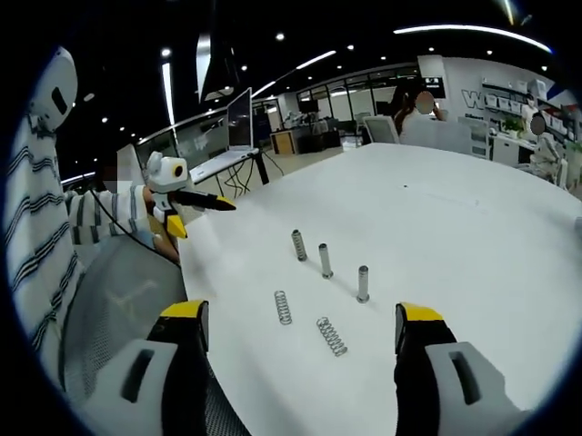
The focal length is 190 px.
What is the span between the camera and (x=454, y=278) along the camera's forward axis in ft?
0.671

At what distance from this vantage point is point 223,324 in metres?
0.237

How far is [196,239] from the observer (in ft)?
1.606

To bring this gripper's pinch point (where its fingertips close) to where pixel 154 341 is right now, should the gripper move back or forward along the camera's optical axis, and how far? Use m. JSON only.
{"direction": "back", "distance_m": 0.067}

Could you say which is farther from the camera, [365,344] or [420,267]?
[420,267]

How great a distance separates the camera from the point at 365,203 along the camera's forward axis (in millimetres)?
454

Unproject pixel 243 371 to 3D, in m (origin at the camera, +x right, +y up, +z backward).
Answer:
(-0.066, -0.177, -0.172)

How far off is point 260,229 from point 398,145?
94.8 centimetres

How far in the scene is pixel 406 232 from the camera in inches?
12.73

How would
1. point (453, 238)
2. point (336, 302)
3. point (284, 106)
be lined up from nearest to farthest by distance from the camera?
1. point (336, 302)
2. point (453, 238)
3. point (284, 106)

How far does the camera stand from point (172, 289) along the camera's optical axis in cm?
31.4

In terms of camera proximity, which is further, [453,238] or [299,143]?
[299,143]

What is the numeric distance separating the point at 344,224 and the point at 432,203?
0.229 metres

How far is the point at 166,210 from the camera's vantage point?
27.0 centimetres

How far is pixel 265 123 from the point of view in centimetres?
534.6

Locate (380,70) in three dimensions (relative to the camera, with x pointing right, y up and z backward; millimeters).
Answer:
(2368, 4398, -3914)

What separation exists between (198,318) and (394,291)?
0.236 metres

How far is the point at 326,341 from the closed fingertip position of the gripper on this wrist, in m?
0.106

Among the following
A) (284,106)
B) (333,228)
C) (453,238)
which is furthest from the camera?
(284,106)

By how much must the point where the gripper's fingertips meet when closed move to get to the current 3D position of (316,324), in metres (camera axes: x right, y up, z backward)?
(0.018, -0.066, -0.091)

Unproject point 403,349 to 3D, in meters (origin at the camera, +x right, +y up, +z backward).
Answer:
(0.055, -0.067, -0.074)

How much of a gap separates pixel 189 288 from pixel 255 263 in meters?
0.147

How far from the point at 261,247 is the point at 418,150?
35.88 inches

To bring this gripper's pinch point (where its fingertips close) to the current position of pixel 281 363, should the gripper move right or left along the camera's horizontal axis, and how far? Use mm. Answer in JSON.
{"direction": "left", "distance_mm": 24}

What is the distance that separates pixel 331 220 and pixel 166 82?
14.846ft

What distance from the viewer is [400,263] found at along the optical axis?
26.5 cm

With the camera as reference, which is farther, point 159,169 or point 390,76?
point 390,76
